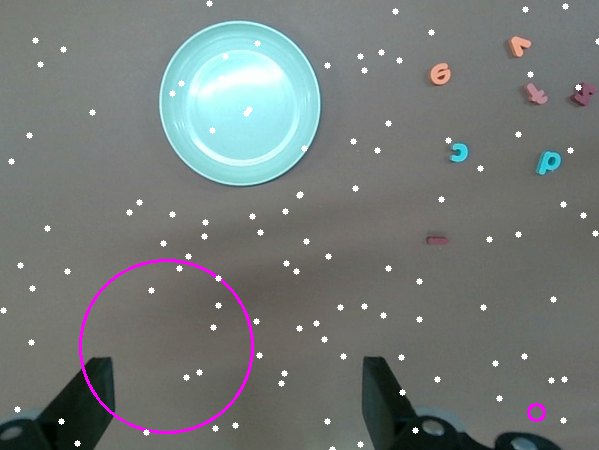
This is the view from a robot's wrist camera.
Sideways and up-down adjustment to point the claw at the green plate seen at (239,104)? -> Shift it 25 millimeters left and 159 millimeters up.
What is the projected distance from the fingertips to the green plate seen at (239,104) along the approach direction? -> About 388 millimeters.
